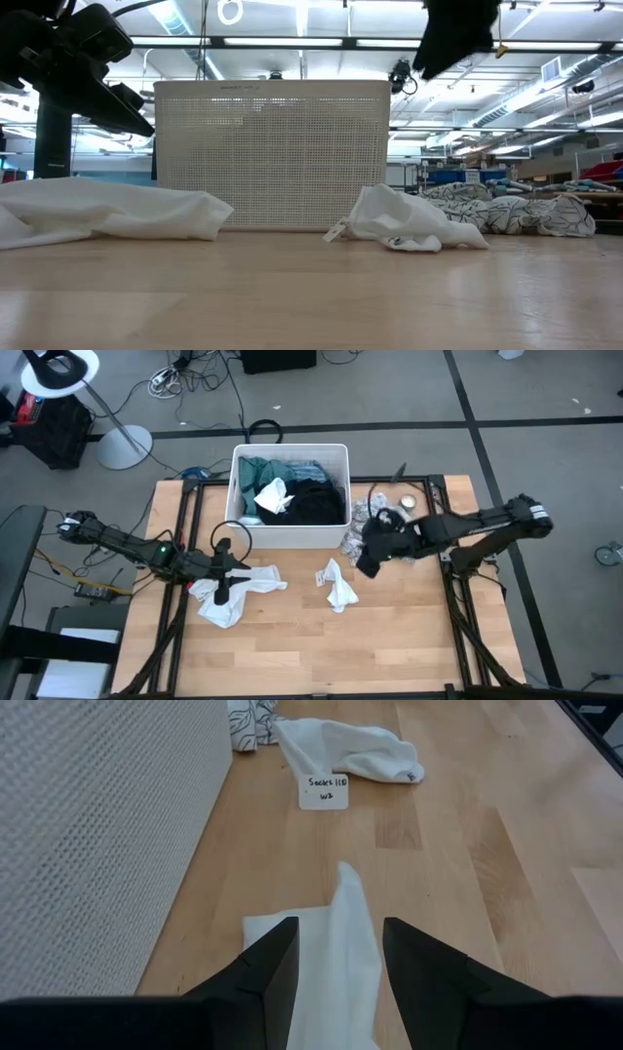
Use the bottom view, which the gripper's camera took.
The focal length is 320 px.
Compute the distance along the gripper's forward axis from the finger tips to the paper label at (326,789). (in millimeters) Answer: 227 mm
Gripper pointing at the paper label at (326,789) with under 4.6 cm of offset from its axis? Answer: Yes
